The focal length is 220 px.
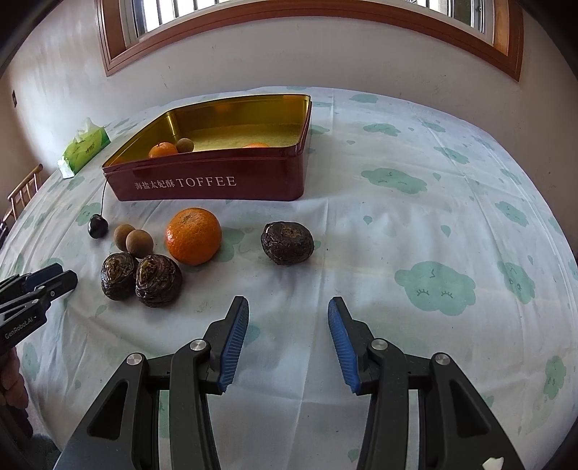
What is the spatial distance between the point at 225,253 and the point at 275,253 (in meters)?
0.046

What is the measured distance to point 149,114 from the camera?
46.1 cm

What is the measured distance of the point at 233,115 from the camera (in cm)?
29.4

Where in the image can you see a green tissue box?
(85,146)

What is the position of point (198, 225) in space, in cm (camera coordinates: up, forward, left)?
(1.3, 13.9, 5.9)

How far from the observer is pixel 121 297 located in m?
0.129

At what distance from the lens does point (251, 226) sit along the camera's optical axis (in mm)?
174

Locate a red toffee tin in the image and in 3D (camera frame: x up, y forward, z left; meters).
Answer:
(217, 184), at (0.054, 0.186, 0.062)

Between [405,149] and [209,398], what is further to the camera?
[405,149]

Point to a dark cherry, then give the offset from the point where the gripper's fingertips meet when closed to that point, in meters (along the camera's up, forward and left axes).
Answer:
[98, 226], offset (0.056, 0.041, 0.200)

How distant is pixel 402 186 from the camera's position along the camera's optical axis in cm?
20.1

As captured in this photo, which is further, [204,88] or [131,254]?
[204,88]

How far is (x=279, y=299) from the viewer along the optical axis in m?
0.136

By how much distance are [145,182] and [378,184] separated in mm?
238

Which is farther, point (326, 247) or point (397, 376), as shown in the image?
point (326, 247)

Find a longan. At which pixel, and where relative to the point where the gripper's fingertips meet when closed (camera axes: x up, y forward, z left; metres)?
(185,145), offset (0.167, 0.117, 0.134)

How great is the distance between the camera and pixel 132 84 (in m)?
0.561

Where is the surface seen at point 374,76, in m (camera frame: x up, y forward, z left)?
(0.478, 0.462, -0.245)

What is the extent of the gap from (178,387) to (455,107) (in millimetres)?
816

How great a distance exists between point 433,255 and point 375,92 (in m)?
0.588

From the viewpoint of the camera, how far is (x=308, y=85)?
1.750 feet
